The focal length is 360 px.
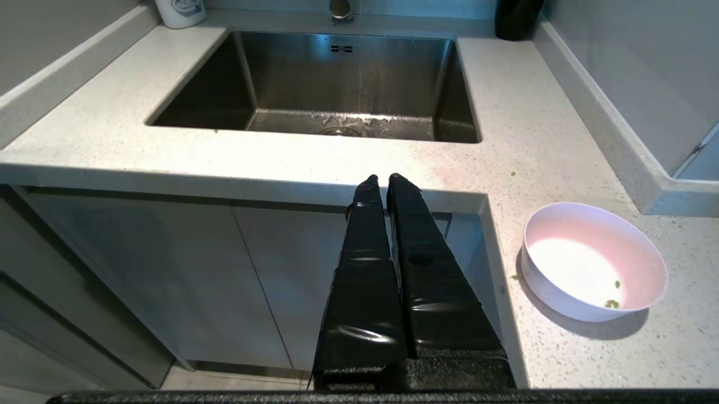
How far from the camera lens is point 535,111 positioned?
0.561 m

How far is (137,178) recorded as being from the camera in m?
0.462

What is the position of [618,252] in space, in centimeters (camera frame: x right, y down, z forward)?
(25.2, 4.5, 35.1)

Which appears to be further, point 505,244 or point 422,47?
point 422,47

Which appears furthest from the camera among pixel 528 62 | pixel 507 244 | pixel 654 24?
pixel 528 62

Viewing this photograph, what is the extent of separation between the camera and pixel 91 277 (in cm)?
75.7

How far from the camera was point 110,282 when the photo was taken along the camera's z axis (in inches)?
28.08

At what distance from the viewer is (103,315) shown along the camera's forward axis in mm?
807

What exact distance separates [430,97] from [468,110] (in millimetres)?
288

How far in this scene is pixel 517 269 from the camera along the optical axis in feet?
1.189

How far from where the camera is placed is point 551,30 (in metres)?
0.688

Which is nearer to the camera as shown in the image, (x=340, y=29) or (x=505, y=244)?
(x=505, y=244)

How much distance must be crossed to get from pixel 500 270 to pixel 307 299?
41.8 cm

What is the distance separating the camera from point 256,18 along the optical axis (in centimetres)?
82.7

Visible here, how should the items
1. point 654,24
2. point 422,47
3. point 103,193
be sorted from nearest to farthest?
point 654,24
point 103,193
point 422,47

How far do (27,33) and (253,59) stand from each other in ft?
1.322

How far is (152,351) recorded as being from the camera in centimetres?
98.5

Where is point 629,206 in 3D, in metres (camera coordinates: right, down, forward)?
(0.317, 0.001, 0.424)

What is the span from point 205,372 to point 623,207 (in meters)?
1.140

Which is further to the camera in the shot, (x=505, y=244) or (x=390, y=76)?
(x=390, y=76)

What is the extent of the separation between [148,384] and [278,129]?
2.623 feet

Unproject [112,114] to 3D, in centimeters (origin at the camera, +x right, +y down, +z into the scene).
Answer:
(-37.7, -13.8, 54.3)

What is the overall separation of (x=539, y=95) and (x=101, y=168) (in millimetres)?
655
